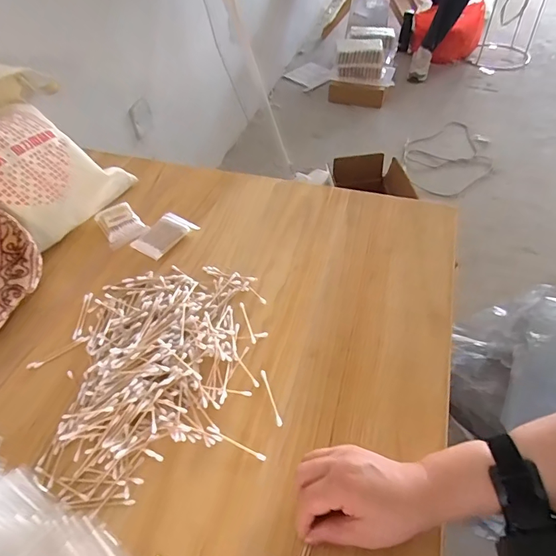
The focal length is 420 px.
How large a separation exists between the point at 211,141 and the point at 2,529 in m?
1.316

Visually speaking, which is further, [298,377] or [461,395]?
[461,395]

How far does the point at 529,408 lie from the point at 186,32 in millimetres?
1258

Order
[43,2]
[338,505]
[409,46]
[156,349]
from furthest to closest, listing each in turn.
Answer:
[409,46] → [43,2] → [156,349] → [338,505]

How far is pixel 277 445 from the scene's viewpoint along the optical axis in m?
0.453

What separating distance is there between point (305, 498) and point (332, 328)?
0.230 meters

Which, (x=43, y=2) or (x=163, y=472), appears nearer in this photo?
(x=163, y=472)

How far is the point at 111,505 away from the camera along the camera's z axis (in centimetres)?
41.5

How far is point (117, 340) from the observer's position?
1.748ft

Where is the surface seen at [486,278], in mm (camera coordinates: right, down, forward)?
(642, 1, 1307)

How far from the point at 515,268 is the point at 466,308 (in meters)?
0.189

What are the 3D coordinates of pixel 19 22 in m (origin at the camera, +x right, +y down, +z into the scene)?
(-0.749, -0.741, 1.230)

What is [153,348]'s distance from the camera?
502 mm

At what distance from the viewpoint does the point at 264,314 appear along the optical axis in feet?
1.880

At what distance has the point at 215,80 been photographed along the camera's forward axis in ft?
4.309

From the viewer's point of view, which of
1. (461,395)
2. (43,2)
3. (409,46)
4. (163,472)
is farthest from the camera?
(409,46)

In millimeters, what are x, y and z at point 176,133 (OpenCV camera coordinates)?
(-354, -502, 1476)

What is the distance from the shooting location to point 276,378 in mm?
504

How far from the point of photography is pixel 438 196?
1.556 m

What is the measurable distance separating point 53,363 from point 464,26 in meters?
2.479

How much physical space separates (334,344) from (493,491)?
0.243 m

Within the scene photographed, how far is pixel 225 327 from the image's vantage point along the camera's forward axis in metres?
0.559

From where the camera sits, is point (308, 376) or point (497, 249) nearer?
point (308, 376)
